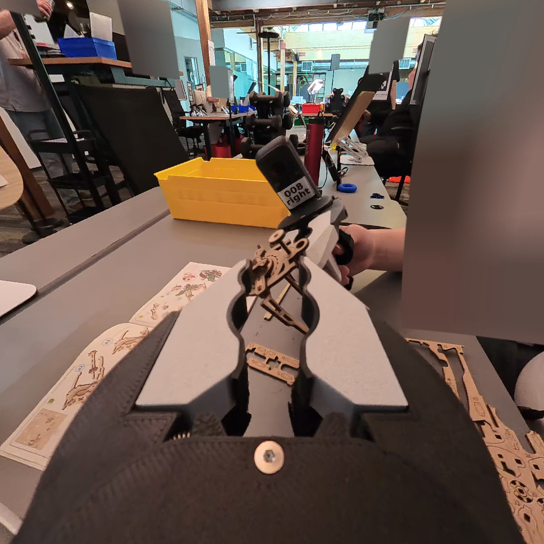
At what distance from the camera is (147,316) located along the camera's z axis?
326mm

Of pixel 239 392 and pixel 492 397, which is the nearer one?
pixel 239 392

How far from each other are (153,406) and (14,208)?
3943 millimetres

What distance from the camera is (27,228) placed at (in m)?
2.36

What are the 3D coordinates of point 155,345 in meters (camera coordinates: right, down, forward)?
(-0.037, 0.024, 0.080)

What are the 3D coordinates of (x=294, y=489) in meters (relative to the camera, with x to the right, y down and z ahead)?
(0.004, 0.040, 0.044)

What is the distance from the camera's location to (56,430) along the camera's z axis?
20.6 centimetres

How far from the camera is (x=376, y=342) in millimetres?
79

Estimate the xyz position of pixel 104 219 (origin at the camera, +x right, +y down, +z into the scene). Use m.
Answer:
(-0.402, -0.123, 0.618)

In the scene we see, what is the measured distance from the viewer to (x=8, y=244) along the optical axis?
210.7 centimetres

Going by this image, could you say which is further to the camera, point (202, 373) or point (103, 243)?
point (103, 243)

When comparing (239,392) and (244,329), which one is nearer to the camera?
(239,392)

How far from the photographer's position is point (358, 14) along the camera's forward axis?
5.09m

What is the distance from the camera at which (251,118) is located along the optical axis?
3.637 ft

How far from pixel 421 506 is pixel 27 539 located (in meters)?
0.07

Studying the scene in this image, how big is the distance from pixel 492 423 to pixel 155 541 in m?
0.28

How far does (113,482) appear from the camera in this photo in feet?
0.15

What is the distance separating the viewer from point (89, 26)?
5.837ft

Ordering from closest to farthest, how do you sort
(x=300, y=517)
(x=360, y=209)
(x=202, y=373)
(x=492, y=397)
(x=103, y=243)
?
(x=300, y=517), (x=202, y=373), (x=492, y=397), (x=103, y=243), (x=360, y=209)

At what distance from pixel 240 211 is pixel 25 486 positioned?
48.5 cm

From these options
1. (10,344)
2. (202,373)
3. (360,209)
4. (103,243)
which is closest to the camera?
(202,373)

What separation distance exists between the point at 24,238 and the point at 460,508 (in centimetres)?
292.4

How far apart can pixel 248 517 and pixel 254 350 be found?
0.24 metres
